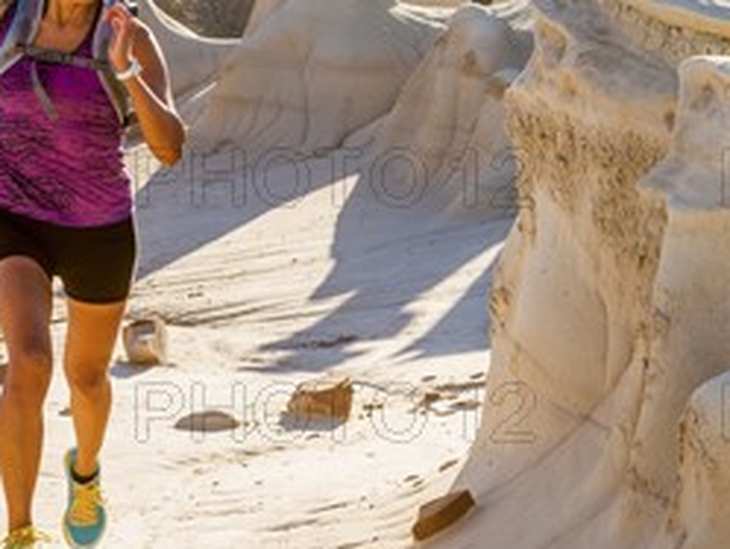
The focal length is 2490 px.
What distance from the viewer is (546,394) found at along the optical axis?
6.79 meters

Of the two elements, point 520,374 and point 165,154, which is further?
point 520,374

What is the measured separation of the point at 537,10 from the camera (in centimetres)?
692

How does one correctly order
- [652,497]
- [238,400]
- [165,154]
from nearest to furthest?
[165,154]
[652,497]
[238,400]

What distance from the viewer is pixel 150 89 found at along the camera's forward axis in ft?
16.7

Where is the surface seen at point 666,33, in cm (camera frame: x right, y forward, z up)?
(83, 678, 66)

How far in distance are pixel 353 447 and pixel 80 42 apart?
12.1 feet

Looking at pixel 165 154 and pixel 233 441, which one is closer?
pixel 165 154

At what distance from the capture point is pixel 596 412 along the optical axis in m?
6.63

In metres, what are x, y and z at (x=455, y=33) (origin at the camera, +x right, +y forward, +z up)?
(0.56, 15.34, 1.49)

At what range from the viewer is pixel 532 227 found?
7037 millimetres

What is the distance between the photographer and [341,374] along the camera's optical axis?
10469 mm

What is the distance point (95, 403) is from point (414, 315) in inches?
268

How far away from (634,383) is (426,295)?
636cm

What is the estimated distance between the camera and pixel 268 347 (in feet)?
39.0

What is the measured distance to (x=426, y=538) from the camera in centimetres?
663

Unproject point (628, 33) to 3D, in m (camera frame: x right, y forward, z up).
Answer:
(0.72, 6.81, 0.66)

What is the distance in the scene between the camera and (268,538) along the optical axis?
708 centimetres

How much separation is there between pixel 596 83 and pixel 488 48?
8.45m

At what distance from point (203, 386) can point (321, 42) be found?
23.5 feet

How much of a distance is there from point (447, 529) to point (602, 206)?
958mm

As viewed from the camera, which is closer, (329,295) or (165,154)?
(165,154)

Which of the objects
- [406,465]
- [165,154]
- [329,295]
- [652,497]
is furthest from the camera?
[329,295]
